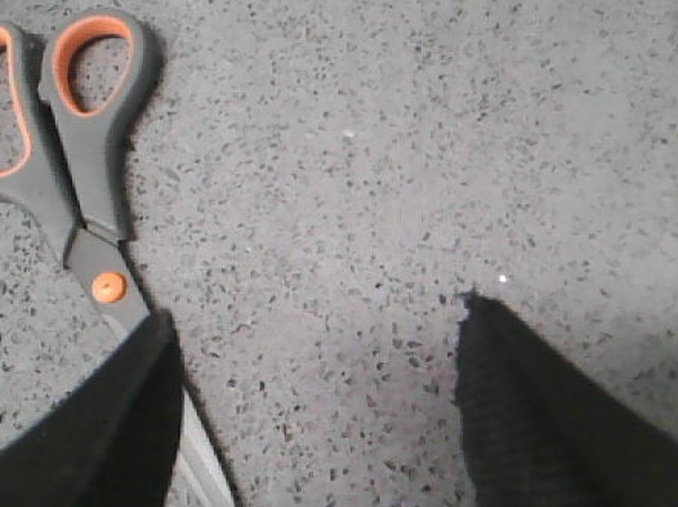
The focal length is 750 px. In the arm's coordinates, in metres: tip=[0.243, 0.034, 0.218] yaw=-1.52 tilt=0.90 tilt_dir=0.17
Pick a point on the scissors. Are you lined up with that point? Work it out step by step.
Scissors: at (63, 180)
Going straight down, the gripper lands at: (386, 464)
Error right in the image ≈ -0.100 m
Error up in the image ≈ 0.091 m
Image right, in the arm's axes = (cos(yaw), sin(yaw)) = (cos(-1.52), sin(-1.52)) = (0.051, -0.999)
Image up, in the arm's axes = (-sin(yaw), cos(yaw)) = (0.999, 0.051)
Move = error right · image right + error up · image up = -0.100 · (0.051, -0.999) + 0.091 · (0.999, 0.051) = (0.086, 0.105) m
Target = tip + move = (0.243, 0.034) + (0.086, 0.105) = (0.329, 0.139) m
Length of the move = √(0.086² + 0.105²) = 0.136 m
Lined up (within 0.02 m)? 0.136 ≥ 0.02, so no
